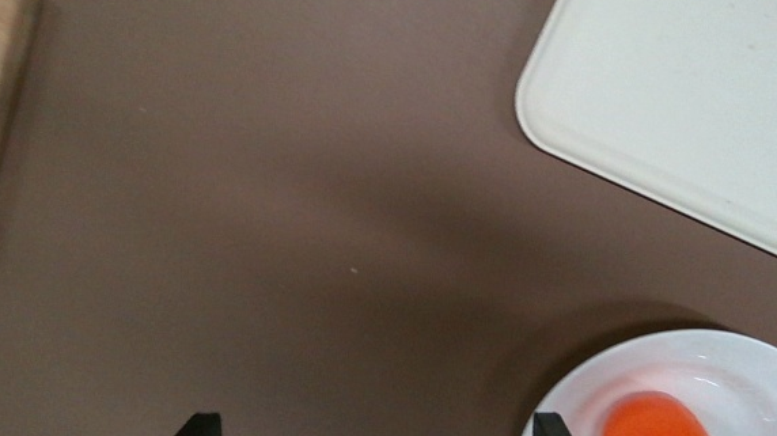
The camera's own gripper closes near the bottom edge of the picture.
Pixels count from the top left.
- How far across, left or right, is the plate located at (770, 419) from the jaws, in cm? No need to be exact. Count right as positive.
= 25
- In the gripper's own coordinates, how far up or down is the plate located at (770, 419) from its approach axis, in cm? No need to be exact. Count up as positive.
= -8
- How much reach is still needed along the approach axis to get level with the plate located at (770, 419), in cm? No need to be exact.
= 18
